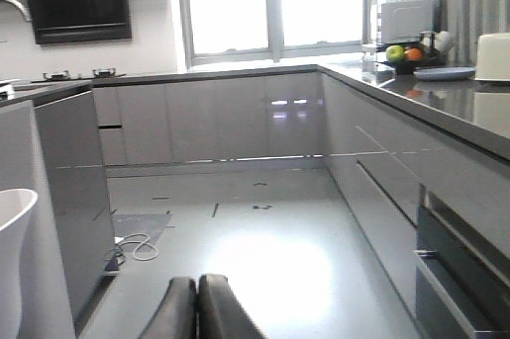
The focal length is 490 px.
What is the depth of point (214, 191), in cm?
352.5
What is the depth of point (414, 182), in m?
1.505
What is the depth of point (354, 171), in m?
2.557
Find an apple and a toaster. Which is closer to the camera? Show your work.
Apple: at (395, 53), depth: about 218.7 cm
Toaster: at (500, 49), depth: about 148.1 cm
Comparison: 148.1 < 218.7
Closer: toaster
